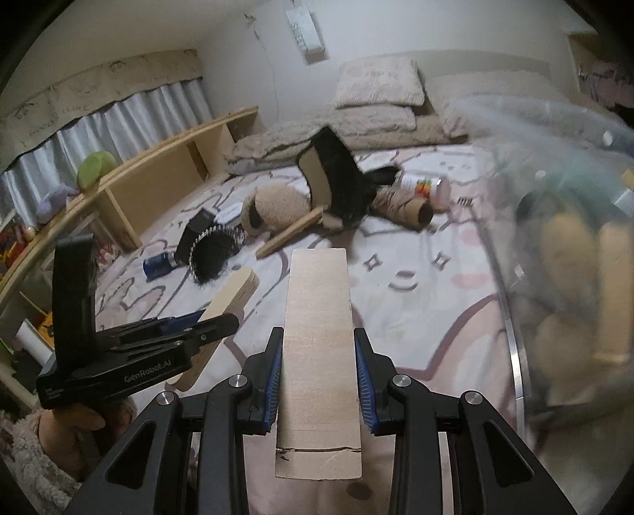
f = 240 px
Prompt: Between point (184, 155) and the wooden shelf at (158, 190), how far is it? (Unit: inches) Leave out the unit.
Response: 10.5

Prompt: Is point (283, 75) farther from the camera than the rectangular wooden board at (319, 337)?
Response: Yes.

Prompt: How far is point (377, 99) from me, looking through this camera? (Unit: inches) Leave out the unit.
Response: 31.0

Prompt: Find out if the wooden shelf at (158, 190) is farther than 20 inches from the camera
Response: Yes.

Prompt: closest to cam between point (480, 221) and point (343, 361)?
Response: point (343, 361)

